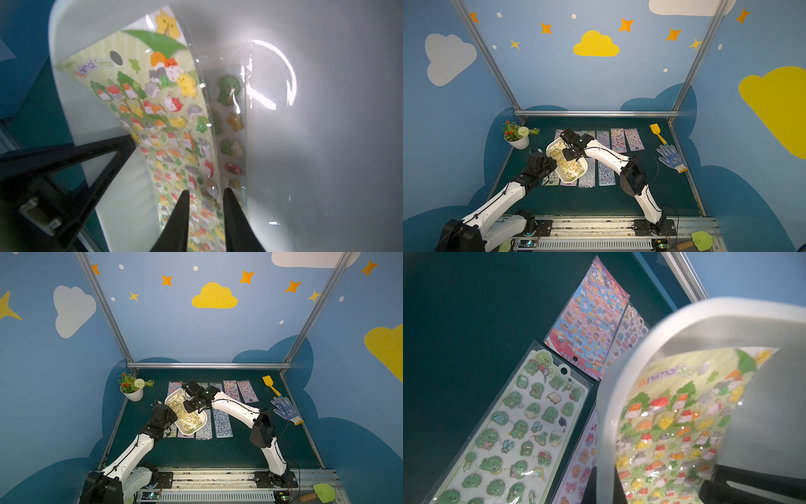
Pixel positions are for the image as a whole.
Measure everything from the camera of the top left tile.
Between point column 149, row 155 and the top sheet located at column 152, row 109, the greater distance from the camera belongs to point column 149, row 155.
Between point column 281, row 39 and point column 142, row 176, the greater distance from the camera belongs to point column 142, row 176.
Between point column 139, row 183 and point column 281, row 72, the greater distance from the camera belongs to point column 139, row 183.
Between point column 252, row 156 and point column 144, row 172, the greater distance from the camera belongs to point column 144, row 172.
